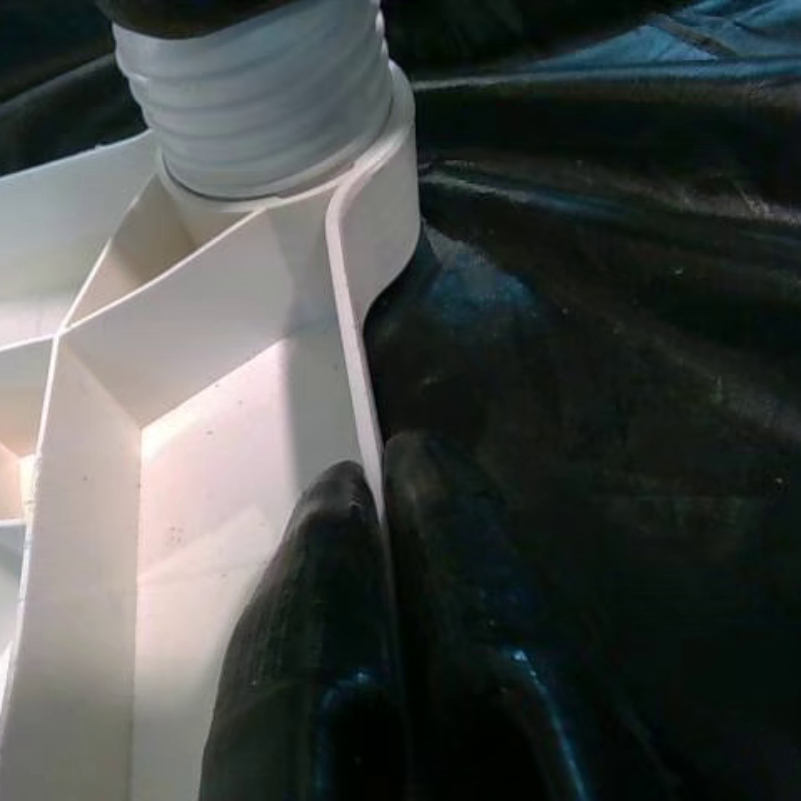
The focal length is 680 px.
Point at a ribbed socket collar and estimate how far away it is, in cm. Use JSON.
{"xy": [259, 92], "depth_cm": 12.1}
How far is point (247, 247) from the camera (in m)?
0.142
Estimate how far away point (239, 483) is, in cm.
14.1
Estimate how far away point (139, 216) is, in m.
0.161
